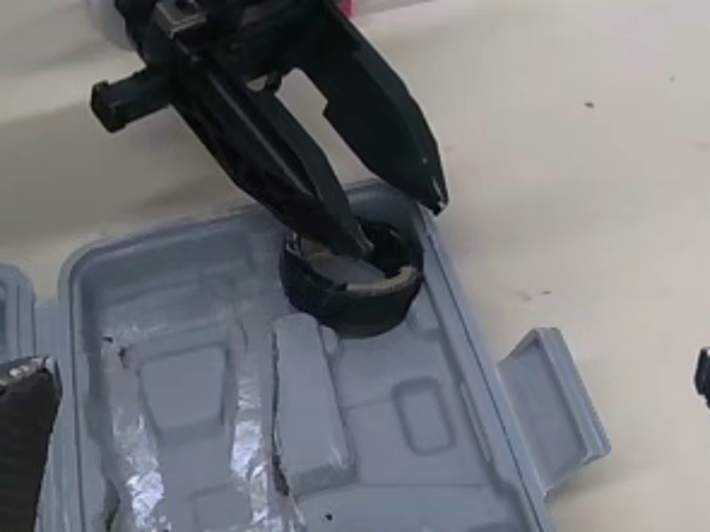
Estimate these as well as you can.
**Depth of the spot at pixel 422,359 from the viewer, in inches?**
The spot at pixel 422,359 sits about 10.9 inches away.

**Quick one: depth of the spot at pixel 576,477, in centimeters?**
25.8 centimeters, roughly.

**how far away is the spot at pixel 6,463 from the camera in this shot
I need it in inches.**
Around 3.3 inches.

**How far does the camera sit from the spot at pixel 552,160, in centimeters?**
Approximately 33.4 centimeters.

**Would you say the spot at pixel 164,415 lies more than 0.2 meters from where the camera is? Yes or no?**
Yes.

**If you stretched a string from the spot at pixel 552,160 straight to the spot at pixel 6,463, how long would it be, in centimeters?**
approx 27.5 centimeters

